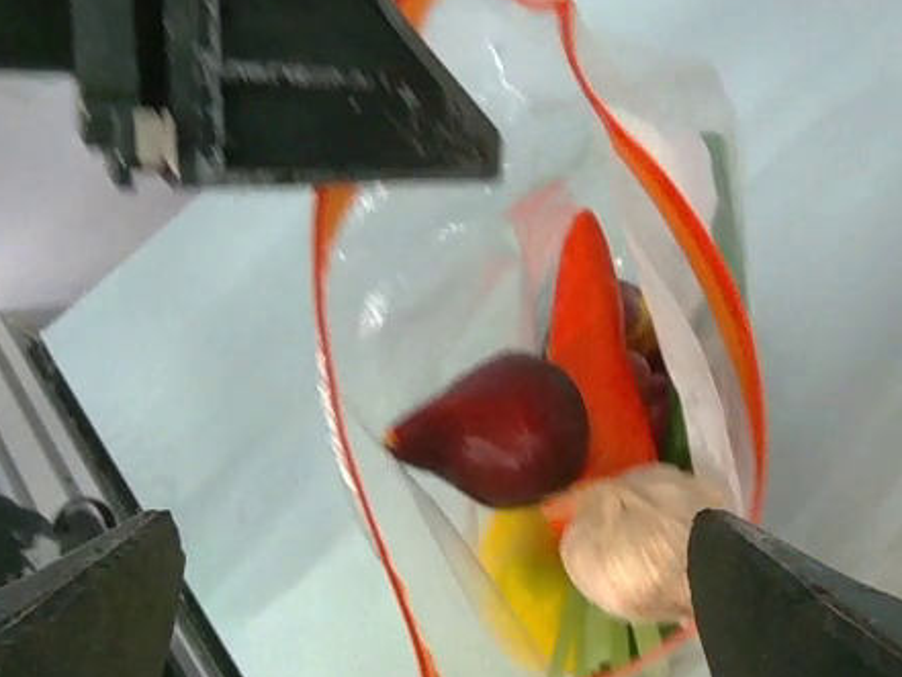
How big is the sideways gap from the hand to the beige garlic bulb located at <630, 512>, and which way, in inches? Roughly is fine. right 2
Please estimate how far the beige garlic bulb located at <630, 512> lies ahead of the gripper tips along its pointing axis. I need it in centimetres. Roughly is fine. 5
